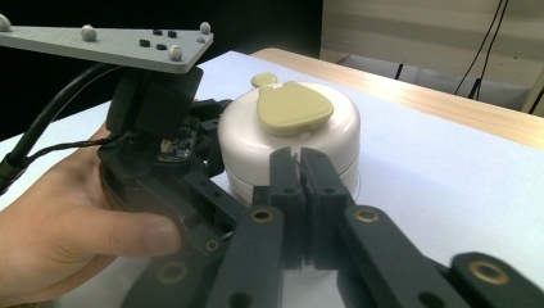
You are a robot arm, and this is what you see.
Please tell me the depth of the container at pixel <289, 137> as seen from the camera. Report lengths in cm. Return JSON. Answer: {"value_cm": 11.4}
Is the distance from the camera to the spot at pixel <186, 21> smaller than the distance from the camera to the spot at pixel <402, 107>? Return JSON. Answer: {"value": false}
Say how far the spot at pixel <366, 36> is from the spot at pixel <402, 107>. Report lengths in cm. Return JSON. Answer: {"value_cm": 126.6}
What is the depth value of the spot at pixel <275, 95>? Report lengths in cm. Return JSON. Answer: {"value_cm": 13.7}
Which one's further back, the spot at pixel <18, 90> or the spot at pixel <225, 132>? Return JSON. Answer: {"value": "spot at pixel <18, 90>"}
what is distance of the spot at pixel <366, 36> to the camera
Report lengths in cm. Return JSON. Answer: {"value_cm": 143.7}
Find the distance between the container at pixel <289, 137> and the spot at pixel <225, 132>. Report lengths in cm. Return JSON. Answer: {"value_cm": 4.1}
